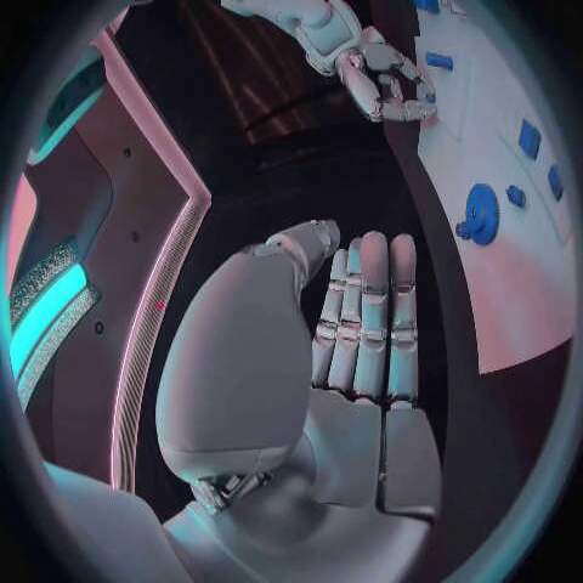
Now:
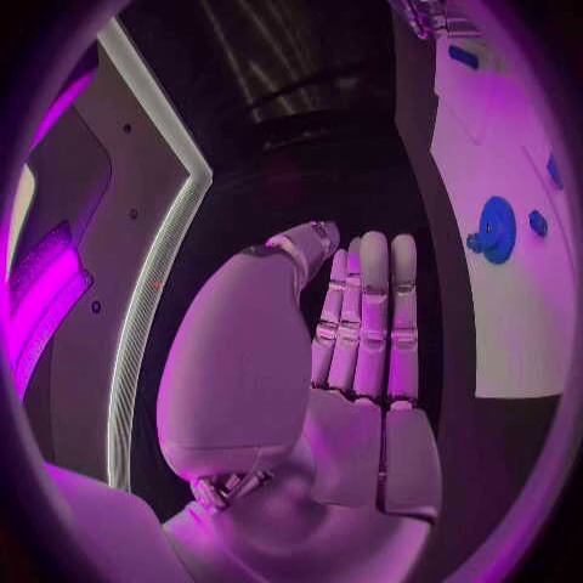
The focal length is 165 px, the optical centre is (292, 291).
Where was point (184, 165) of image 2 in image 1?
[183, 189]
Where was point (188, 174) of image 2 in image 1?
[188, 197]
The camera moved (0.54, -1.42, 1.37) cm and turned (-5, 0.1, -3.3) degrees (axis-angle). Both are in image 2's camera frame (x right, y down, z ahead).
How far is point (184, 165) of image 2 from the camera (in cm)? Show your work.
In image 1: (183, 189)
Lens distortion: too large to triangulate
Depth by eye ≈ 123.3 cm
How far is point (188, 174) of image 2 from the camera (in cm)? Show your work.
In image 1: (188, 197)
Lens distortion: too large to triangulate
Depth by eye ≈ 128.5 cm
